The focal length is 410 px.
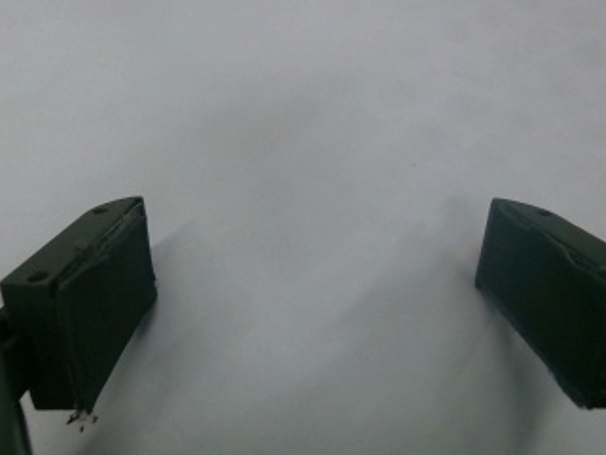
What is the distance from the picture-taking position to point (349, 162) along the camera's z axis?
0.119 m

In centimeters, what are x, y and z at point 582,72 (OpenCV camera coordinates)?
(9.2, -5.1, 13.7)

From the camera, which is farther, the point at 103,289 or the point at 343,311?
the point at 343,311

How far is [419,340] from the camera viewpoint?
9.9cm

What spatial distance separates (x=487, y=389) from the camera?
0.095m

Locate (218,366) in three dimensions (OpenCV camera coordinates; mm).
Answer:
(-20, 32, 94)

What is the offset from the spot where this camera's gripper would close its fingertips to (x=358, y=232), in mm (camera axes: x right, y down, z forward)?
(9, -6, -4)

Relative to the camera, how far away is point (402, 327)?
0.328ft

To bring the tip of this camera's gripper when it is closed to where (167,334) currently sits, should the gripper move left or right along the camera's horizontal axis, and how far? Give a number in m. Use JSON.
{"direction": "left", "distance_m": 0.038}

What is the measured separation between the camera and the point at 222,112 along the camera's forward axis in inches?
4.89

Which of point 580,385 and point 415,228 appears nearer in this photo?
point 580,385

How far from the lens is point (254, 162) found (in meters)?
0.118

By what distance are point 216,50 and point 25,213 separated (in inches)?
3.01

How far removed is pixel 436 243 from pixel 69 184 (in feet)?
0.332

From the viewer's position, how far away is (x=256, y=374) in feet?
0.309

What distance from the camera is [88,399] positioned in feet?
0.218

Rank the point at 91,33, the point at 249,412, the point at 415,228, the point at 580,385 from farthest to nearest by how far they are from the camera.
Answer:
the point at 91,33 > the point at 415,228 > the point at 249,412 > the point at 580,385

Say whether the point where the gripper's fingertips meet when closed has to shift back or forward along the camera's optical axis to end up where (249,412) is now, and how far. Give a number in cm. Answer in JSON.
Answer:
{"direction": "back", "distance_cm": 2.3}

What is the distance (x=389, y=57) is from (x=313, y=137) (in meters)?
0.041

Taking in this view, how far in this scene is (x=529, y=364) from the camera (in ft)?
0.321

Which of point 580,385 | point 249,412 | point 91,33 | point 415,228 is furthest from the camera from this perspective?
point 91,33

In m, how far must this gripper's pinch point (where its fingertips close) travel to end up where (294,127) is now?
0.039

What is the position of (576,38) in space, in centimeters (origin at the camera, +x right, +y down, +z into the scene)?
(9.4, -6.5, 14.4)

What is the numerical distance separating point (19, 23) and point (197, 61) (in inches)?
2.52

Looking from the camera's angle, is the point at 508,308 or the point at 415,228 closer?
the point at 508,308

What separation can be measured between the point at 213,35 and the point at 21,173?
0.074 m

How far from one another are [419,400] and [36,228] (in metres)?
0.105
